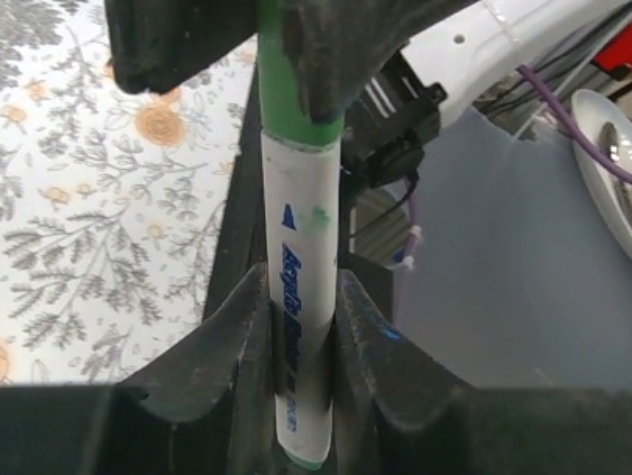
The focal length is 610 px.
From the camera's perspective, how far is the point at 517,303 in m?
0.591

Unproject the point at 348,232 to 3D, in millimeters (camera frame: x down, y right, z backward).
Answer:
(-5, 27, -514)

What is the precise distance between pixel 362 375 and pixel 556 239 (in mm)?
657

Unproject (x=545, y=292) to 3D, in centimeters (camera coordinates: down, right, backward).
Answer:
(5.6, 23.2, -62.4)

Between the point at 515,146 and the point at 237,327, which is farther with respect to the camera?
the point at 515,146

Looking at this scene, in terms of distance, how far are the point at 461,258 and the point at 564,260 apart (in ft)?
0.533

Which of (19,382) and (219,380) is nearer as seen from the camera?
(219,380)

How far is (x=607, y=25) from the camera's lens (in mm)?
648

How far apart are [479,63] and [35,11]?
0.338 m

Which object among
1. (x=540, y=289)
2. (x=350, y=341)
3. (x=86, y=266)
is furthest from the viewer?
(x=540, y=289)

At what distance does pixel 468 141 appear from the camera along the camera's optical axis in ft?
2.271

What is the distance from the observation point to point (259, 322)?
105mm

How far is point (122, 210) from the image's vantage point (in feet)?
1.368

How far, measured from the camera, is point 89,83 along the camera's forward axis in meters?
0.456

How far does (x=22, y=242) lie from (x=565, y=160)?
665mm

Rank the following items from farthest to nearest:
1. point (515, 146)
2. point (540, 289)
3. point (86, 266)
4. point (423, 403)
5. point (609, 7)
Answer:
point (515, 146), point (540, 289), point (609, 7), point (86, 266), point (423, 403)

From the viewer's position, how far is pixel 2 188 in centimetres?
38.0

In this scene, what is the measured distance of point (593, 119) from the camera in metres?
0.825

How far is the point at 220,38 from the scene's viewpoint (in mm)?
70

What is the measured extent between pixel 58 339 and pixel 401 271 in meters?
0.285

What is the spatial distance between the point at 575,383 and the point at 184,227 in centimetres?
39.1

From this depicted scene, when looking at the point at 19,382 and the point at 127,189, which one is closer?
the point at 19,382

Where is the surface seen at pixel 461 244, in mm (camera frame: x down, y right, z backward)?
(6, 140, -593)
